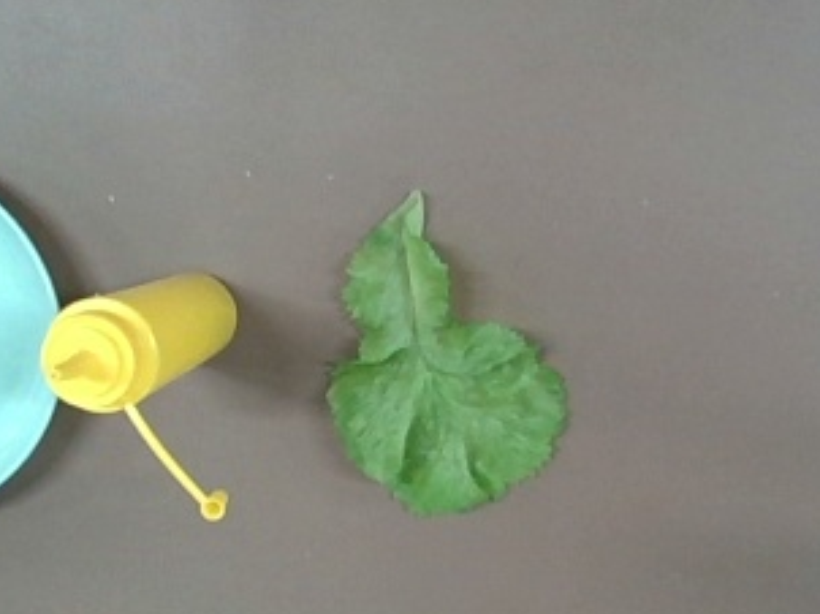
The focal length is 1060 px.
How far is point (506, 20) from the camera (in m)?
0.54
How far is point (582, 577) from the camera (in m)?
0.58
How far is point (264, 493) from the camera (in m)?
0.58
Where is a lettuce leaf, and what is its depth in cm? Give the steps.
Pixel: (438, 389)
Edges: (346, 273), (510, 490)
Apparent size = √((510 - 346)² + (490 - 273)²) = 272 px
True size ≈ 14.6 cm
Distance = focal length × true size / apparent size = 1060 × 14.6 / 272 = 56.9 cm
